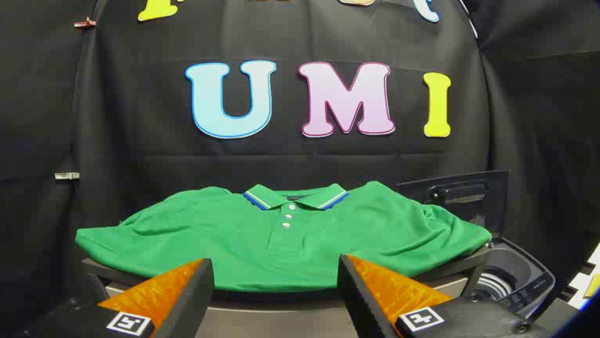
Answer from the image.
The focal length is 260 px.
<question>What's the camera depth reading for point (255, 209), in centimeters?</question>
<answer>The depth is 35.9 cm.</answer>
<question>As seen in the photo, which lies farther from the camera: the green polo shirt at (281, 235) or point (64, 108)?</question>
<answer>point (64, 108)</answer>
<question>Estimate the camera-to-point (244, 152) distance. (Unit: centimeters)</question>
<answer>That's 88.0 cm.</answer>
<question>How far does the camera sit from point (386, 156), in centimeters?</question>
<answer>Somewhere near 96.3 cm.</answer>
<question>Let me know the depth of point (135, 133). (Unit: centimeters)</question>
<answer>It's roughly 79.4 cm from the lens.</answer>
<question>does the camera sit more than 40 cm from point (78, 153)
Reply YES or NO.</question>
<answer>YES</answer>
